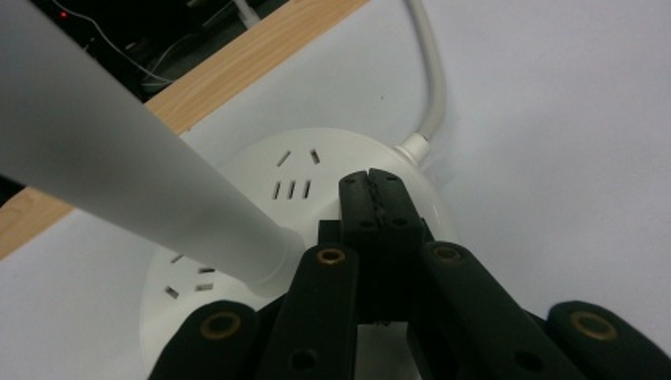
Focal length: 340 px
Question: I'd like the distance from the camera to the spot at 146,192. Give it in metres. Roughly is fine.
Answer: 0.07 metres

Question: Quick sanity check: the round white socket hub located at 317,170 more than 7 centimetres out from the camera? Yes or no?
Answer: Yes

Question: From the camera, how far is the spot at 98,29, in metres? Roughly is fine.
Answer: 1.34 metres

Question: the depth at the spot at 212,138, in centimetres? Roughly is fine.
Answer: 21 centimetres

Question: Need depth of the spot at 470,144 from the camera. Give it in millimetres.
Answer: 148 millimetres

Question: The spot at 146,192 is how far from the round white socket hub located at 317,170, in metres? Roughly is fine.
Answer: 0.07 metres

